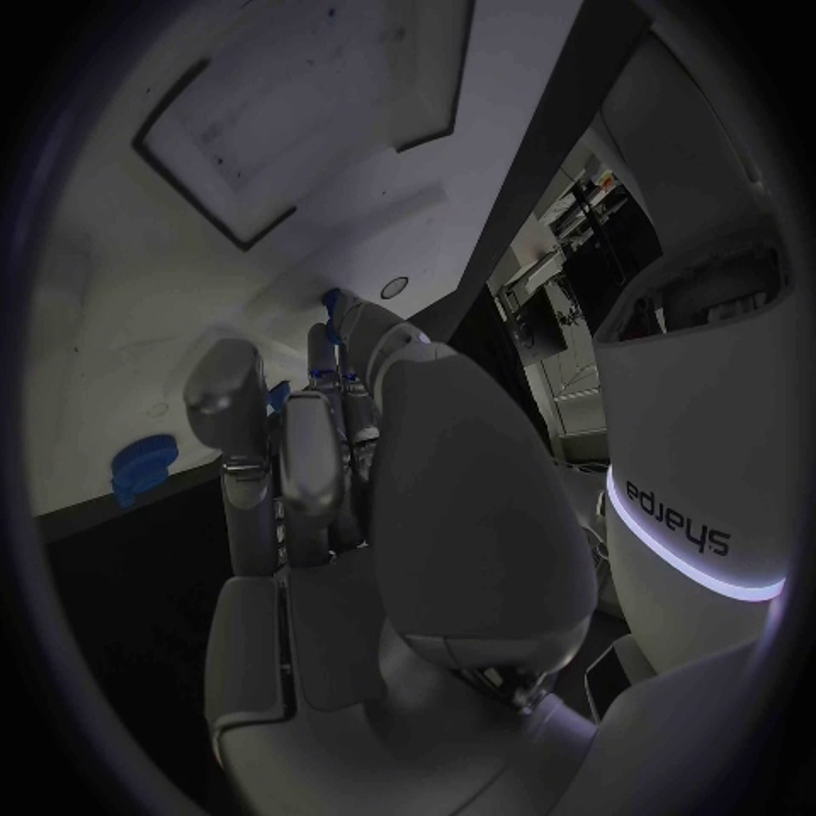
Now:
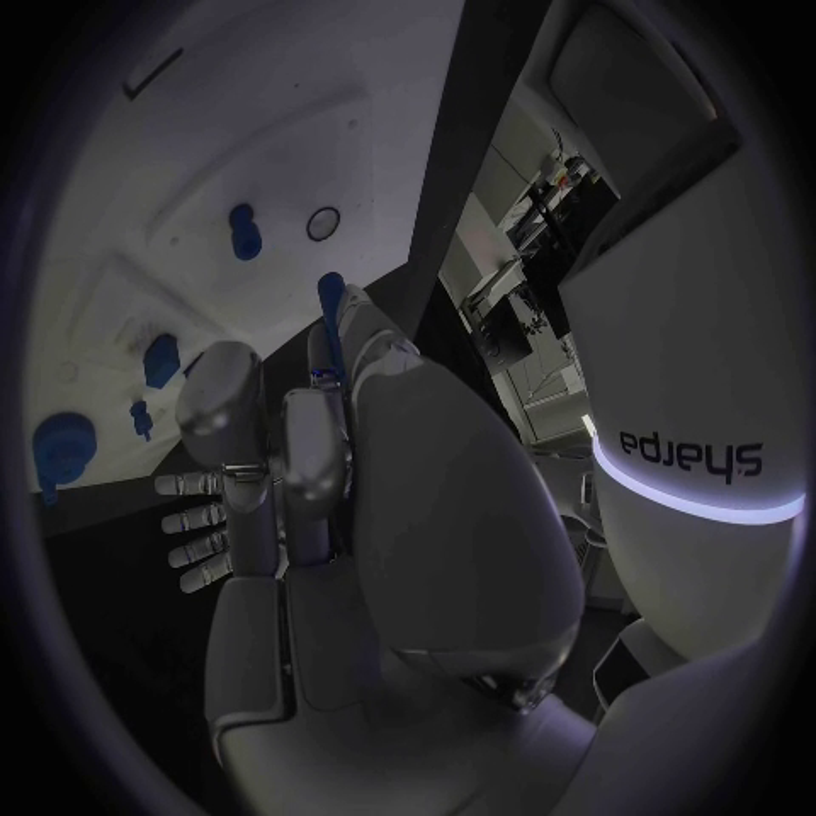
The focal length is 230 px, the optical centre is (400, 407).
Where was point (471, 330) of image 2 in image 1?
[506, 318]
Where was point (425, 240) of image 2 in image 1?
[474, 274]
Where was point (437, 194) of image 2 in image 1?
[489, 243]
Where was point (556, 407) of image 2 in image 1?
[587, 403]
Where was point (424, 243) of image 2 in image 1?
[472, 277]
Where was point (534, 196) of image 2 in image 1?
[578, 193]
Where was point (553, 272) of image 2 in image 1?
[592, 273]
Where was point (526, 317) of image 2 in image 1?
[562, 306]
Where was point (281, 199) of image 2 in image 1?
[364, 280]
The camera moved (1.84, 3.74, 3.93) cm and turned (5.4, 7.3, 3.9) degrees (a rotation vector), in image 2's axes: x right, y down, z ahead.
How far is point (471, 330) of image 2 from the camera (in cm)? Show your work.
In image 1: (506, 318)
Lens distortion: too large to triangulate
Estimated depth ≈ 137.6 cm
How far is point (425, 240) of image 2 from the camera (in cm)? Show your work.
In image 1: (474, 274)
Lens distortion: too large to triangulate
Estimated depth ≈ 21.4 cm
